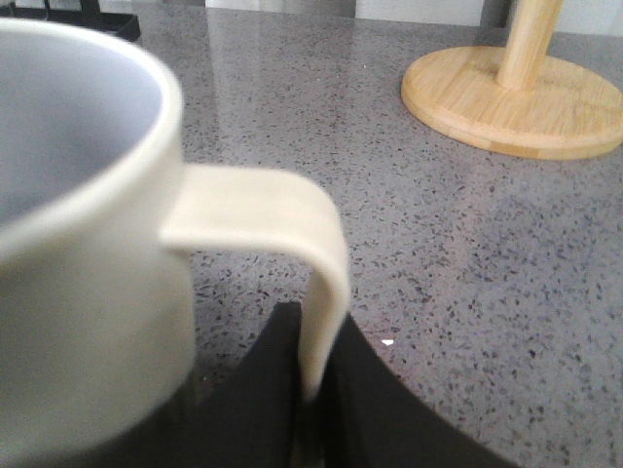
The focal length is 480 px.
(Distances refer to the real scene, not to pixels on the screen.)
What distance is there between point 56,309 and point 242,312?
0.328 ft

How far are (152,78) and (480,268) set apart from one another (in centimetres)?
14.3

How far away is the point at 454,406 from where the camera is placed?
140mm

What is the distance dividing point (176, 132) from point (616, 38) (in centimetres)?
45.0

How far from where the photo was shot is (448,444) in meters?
0.06

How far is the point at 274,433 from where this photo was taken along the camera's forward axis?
2.55 inches

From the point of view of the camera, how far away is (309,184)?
8.7 cm

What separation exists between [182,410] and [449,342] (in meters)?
0.09

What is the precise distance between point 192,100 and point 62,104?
183 millimetres

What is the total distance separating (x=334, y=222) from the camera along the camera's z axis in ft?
0.27

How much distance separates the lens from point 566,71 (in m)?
0.31

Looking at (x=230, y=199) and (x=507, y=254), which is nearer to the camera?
(x=230, y=199)

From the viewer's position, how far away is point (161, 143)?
71 mm

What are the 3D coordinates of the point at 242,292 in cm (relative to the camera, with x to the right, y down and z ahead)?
(-2.3, 2.5, 16.9)

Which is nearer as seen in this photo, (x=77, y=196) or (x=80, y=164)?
(x=77, y=196)

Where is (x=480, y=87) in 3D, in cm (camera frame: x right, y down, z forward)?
(10.1, -8.0, 28.4)

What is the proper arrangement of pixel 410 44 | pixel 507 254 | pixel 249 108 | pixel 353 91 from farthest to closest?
1. pixel 410 44
2. pixel 353 91
3. pixel 249 108
4. pixel 507 254

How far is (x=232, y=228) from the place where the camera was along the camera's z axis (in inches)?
2.70

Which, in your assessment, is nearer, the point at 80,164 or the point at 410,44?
the point at 80,164

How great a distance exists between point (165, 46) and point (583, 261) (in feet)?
0.98

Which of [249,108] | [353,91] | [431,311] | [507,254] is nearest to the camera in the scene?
[431,311]

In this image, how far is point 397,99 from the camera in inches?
11.56

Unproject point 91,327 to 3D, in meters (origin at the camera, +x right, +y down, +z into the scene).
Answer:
(-0.032, 0.015, 0.071)
